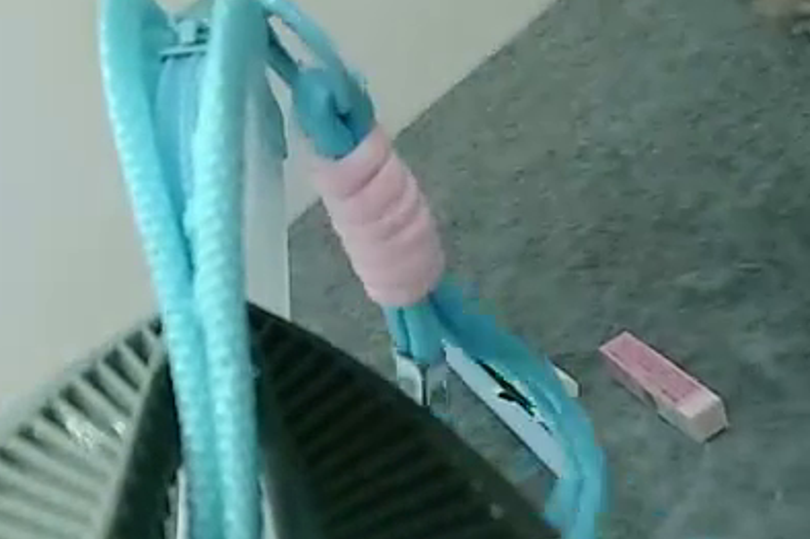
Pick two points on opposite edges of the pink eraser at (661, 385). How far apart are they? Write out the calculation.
Real size ≈ 6.0 cm
Edges: (605, 344), (723, 430)
Apparent size = √((723 - 605)² + (430 - 344)²) = 146 px
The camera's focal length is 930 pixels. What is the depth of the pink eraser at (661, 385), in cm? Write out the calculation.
Depth = focal length × real size / apparent size = 930 × 6.0 / 146 = 38.2 cm
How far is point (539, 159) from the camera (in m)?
0.59
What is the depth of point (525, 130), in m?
0.63
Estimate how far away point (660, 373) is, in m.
0.38
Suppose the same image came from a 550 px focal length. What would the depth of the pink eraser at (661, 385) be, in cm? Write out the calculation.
Depth = focal length × real size / apparent size = 550 × 6.0 / 146 = 22.6 cm
